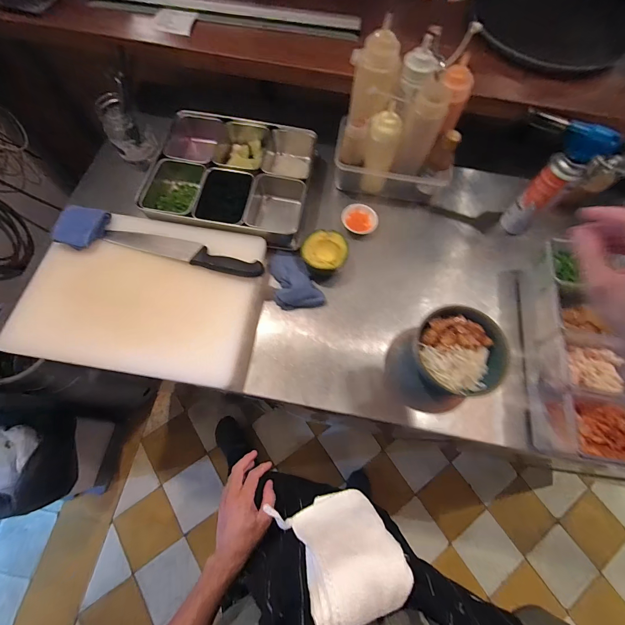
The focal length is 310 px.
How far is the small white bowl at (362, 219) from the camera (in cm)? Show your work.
Edges: (341, 219), (378, 219)
Actual span ≈ 8.4 cm
Span in pixels = 378 - 341 = 37 px
Depth = focal length * actual span / span in pixels = 310 * 8.4 / 37 = 70.4 cm
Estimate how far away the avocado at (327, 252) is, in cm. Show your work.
Edges: (300, 252), (348, 252)
Actual span ≈ 10.1 cm
Span in pixels = 348 - 300 = 48 px
Depth = focal length * actual span / span in pixels = 310 * 10.1 / 48 = 65.2 cm
